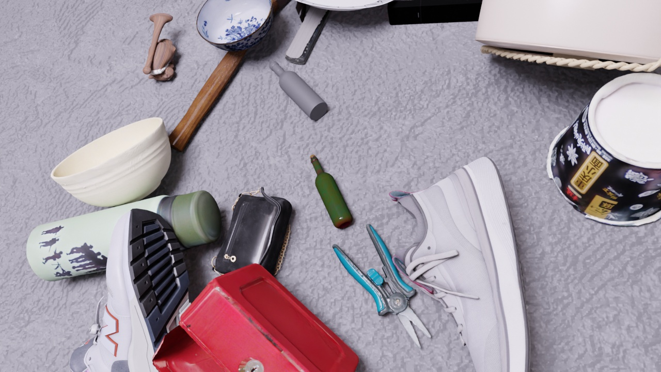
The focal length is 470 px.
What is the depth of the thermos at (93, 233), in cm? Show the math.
Edges: (27, 259), (220, 211)
Real size across the line of sight ~ 24.8 cm
Size in the image = sqrt((220 - 27)**2 + (259 - 211)**2) = 199 px
Distance = focal length * real size / size in the image = 470 * 24.8 / 199 = 58.6 cm
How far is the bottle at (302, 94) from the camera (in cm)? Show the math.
Edges: (270, 63), (323, 116)
Real size across the line of sight ~ 10.4 cm
Size in the image = sqrt((323 - 270)**2 + (116 - 63)**2) = 75 px
Distance = focal length * real size / size in the image = 470 * 10.4 / 75 = 65.2 cm
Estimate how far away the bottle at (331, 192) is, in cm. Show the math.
Edges: (311, 155), (346, 227)
Real size across the line of sight ~ 10.0 cm
Size in the image = sqrt((346 - 311)**2 + (227 - 155)**2) = 80 px
Distance = focal length * real size / size in the image = 470 * 10.0 / 80 = 58.8 cm
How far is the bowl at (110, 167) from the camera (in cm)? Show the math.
Edges: (52, 178), (163, 122)
Real size across the line of sight ~ 16.4 cm
Size in the image = sqrt((163 - 52)**2 + (178 - 122)**2) = 124 px
Distance = focal length * real size / size in the image = 470 * 16.4 / 124 = 62.2 cm
